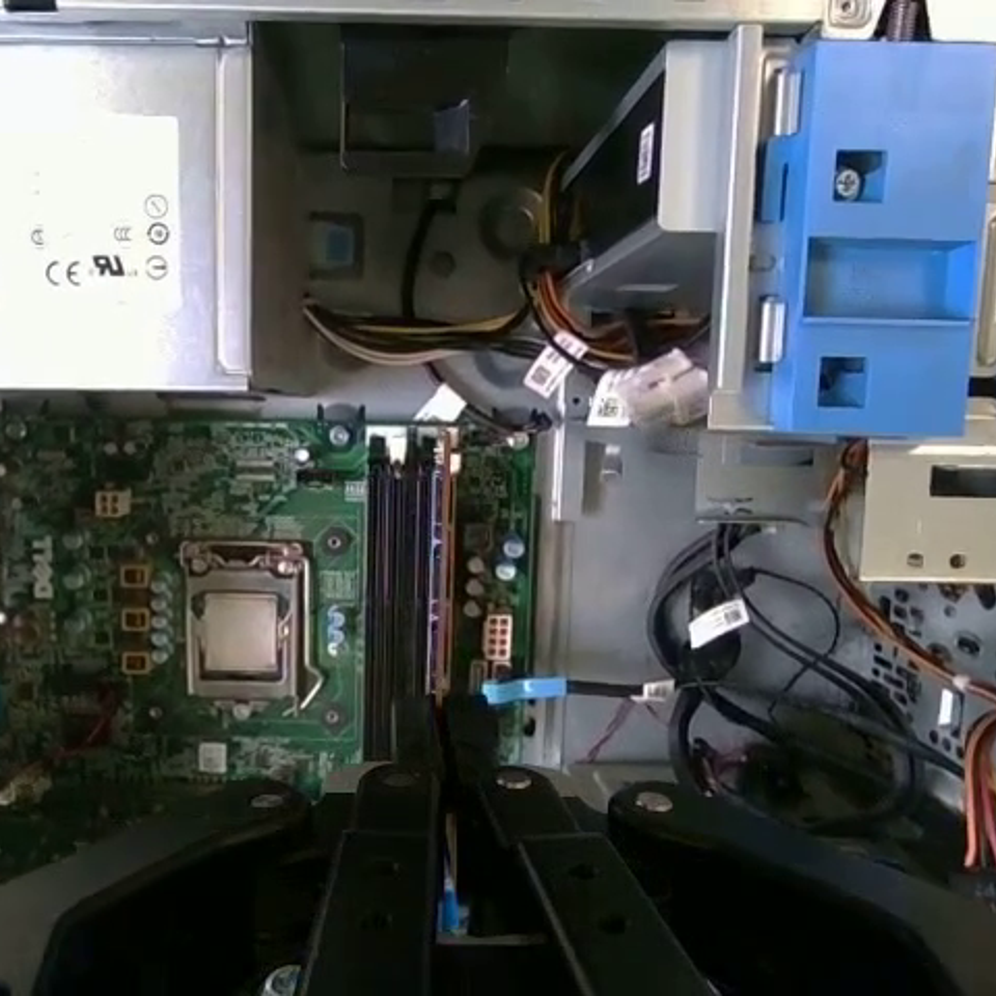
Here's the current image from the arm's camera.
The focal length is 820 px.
(1) To lose sight of the processor socket at pixel (247, 596) as quickly as possible by panning, which way should the camera go, left or right?
A) right B) left
Solution: A
(2) With the camera held level facing north, which way from centre lies the processor socket at pixel (247, 596), east or west?
A) west B) east
Solution: A
